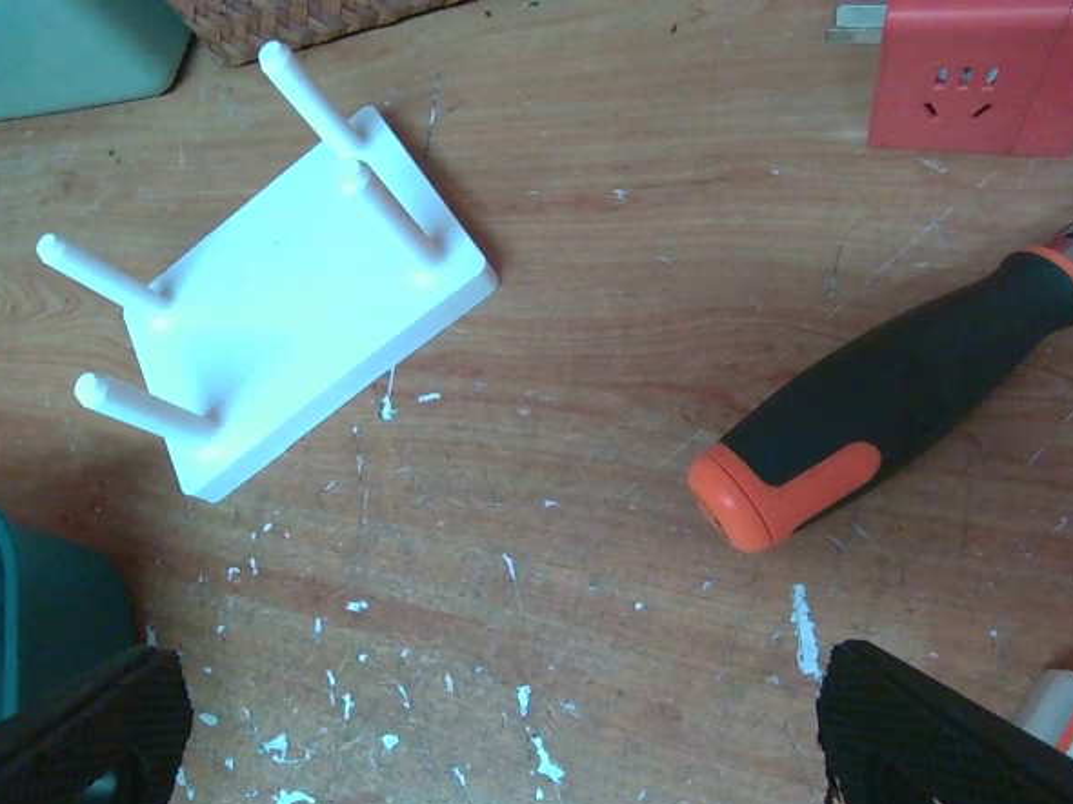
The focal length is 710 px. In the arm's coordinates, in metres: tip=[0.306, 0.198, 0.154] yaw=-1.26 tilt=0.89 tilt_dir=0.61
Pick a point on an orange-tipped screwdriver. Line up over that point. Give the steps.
Orange-tipped screwdriver: at (852, 419)
Where the gripper would land: (667, 692)
Gap right in the image: about 0.061 m
Gap up in the image: about 0.068 m
Image right, in the arm's axes = (cos(yaw), sin(yaw)) = (cos(-1.26), sin(-1.26)) = (0.306, -0.952)
Image up, in the arm's axes = (-sin(yaw), cos(yaw)) = (0.952, 0.306)
Move = gap right * image right + gap up * image up = 0.061 * (0.306, -0.952) + 0.068 * (0.952, 0.306) = (0.083, -0.037) m
Goal = tip + move = (0.306, 0.198) + (0.083, -0.037) = (0.389, 0.161) m
Length of the move = sqrt(0.083^2 + (-0.037)^2) = 0.091 m
Lined up already (within 0.02 m)? 0.091 >= 0.02, so no
